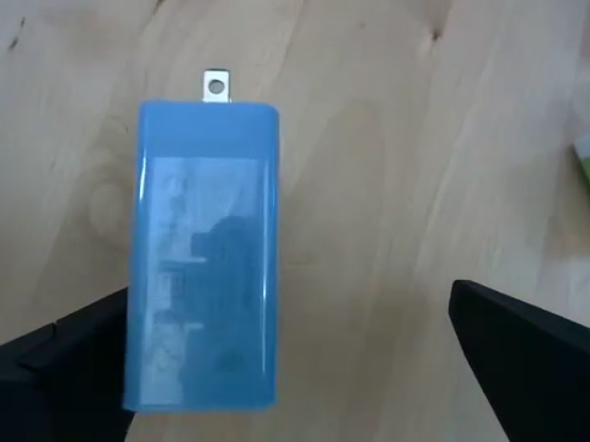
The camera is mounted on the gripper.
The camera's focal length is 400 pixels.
Prompt: At what distance from the camera does the point at (535, 188) appear? No need to be exact.
Response: About 13 centimetres

Prompt: Find the depth of the point at (69, 128). No need to be exact.
Response: About 11 centimetres

Prompt: How far does the camera sit from the point at (401, 135)? No need to be exact.
Response: About 13 centimetres

Prompt: Along the viewing direction, how far away is the point at (60, 198)? No need to be exact.
Response: About 11 centimetres

Prompt: How much is the distance from the point at (69, 128) to the point at (526, 297)? No need to be exact.
Response: About 15 centimetres

Prompt: Depth estimate for the point at (105, 172), please. No need to be exact.
Response: About 11 centimetres

Prompt: Roughly how far is the point at (110, 145) from the point at (60, 198) in the actual scene? No need to be exact.
Response: About 2 centimetres

